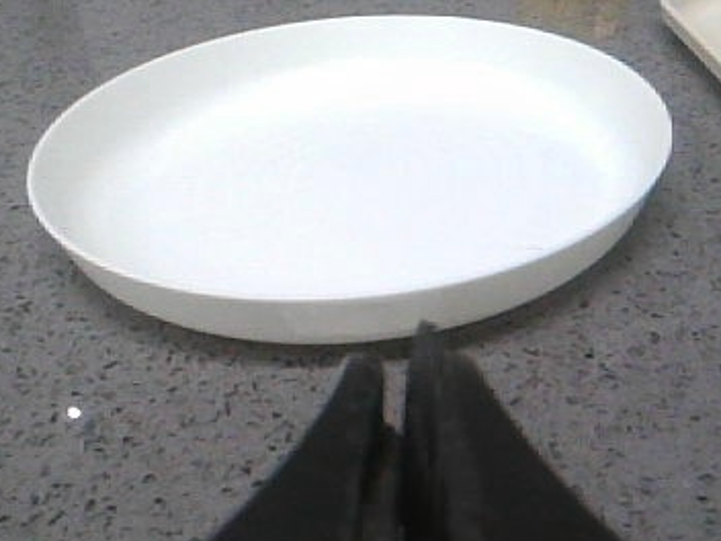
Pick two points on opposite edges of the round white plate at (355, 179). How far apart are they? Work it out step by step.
Physical size ≈ 16.8 cm
Opposite edges: (35, 214), (668, 144)
Apparent size = √((668 - 35)² + (214 - 144)²) = 637 px
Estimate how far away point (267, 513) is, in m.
0.082
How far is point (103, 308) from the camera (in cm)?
25.6
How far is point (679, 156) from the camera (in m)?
0.310
